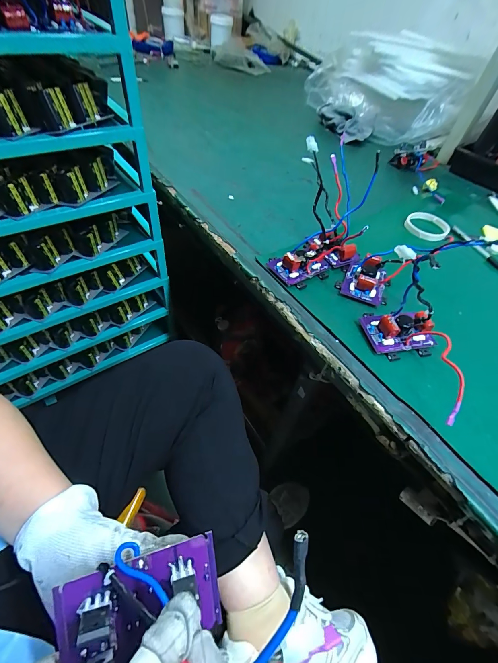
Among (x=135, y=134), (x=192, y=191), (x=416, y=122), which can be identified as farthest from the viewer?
(x=416, y=122)

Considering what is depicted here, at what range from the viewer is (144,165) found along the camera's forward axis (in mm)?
597

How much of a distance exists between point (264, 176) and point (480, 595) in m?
1.207

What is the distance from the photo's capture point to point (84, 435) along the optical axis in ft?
1.531

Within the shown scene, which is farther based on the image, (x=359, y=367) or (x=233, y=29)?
(x=233, y=29)

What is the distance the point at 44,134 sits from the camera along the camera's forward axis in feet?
1.603

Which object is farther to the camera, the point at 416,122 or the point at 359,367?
the point at 416,122

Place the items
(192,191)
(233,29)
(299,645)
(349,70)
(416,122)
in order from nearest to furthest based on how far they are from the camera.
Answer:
(299,645)
(192,191)
(416,122)
(349,70)
(233,29)

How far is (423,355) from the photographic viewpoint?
429 millimetres

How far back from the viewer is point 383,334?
0.424 m

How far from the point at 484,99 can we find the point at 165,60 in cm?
139.8

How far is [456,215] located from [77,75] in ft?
3.131

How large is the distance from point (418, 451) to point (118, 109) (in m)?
0.793

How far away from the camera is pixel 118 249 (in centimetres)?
70.0

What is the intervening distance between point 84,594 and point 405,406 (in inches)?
14.11

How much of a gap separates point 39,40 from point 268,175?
498 mm

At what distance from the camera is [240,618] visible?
1.212 feet

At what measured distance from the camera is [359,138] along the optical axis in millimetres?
960

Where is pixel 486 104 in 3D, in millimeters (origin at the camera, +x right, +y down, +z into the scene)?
(665, -637, 844)

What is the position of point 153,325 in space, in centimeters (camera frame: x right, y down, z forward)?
(-32.1, -2.1, 101.8)

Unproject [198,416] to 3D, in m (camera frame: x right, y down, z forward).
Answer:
(-0.070, 0.118, 0.418)

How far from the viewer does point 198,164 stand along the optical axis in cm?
80.3

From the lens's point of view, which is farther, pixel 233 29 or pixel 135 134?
pixel 233 29
